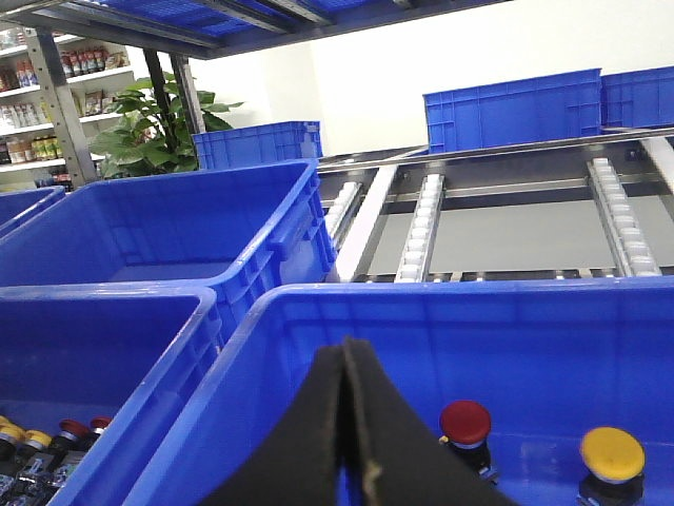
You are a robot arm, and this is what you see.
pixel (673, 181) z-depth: 77.3 centimeters.
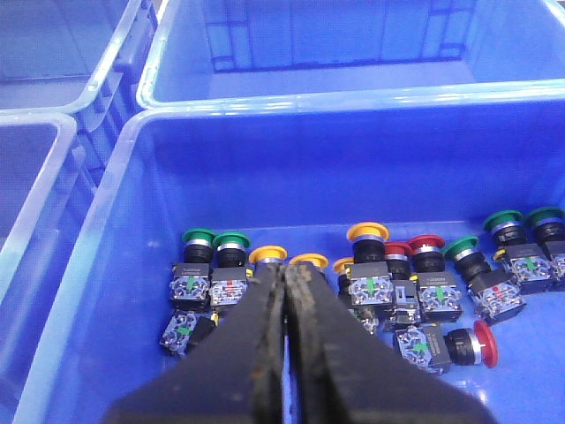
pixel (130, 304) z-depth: 32.3 centimeters.
